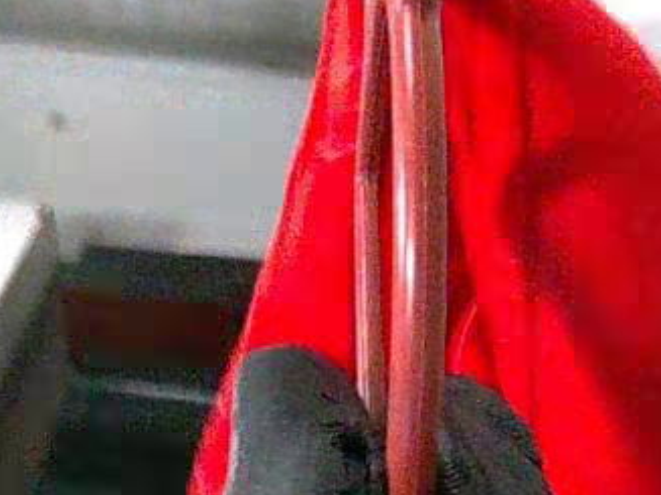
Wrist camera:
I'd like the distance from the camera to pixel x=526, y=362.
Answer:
15 cm
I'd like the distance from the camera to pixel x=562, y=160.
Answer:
16 cm
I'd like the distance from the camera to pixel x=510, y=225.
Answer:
15 cm
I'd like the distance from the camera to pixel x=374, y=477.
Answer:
7 cm
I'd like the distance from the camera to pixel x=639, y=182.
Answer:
16 cm
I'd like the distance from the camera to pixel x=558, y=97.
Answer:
16 cm
